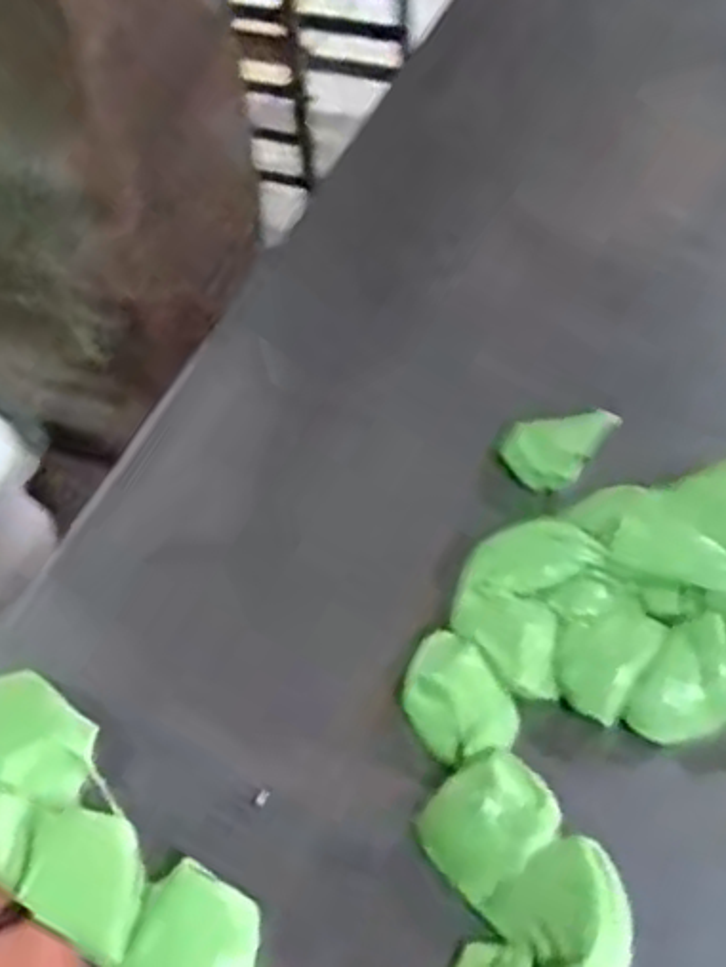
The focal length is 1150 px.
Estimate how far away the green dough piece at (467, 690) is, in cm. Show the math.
Endpoints: (429, 634), (509, 749)
Actual size ≈ 6.7 cm
Size in the image = √((509 − 429)² + (749 − 634)²) = 140 px
Depth = focal length × actual size ÷ size in the image = 1150 × 6.7 ÷ 140 = 55.0 cm
